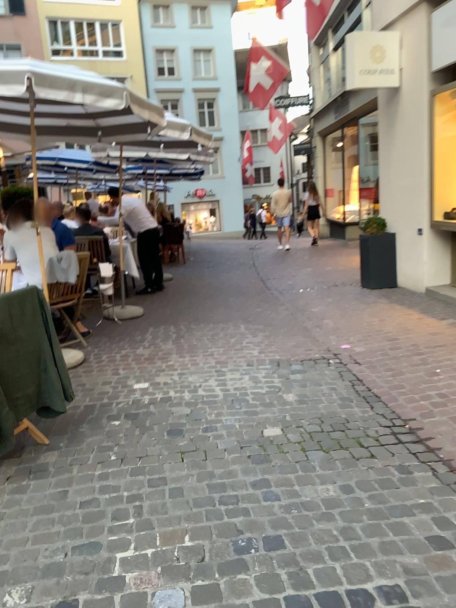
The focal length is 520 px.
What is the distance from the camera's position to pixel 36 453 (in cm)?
271

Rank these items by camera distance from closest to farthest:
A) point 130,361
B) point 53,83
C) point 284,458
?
point 284,458 < point 53,83 < point 130,361

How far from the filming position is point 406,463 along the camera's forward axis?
2.51 m

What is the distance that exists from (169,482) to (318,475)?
2.25ft

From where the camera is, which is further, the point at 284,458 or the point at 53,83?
the point at 53,83

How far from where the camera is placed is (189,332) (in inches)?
196

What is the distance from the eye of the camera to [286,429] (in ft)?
9.55

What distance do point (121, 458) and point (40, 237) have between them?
2.58 meters

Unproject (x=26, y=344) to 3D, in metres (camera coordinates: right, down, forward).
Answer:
(-1.00, 0.20, 2.58)

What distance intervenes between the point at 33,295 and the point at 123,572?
1.43 meters

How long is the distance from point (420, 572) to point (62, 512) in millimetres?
1411

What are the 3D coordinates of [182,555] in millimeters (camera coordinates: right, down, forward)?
(-165, 908, 1888)

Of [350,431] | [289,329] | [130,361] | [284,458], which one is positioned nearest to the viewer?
[284,458]

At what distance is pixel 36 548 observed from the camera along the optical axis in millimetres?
1979

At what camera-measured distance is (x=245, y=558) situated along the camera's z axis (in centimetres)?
187

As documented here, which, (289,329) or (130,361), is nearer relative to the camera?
(130,361)

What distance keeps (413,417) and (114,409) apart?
1.80 meters

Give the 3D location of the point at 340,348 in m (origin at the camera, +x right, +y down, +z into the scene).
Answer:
(0.93, 0.37, 4.31)

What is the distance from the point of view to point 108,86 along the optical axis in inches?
128

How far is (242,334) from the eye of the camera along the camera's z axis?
484 cm

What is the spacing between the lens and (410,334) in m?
4.49

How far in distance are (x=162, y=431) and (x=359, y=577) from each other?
55.8 inches

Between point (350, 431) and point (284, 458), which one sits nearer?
point (284, 458)
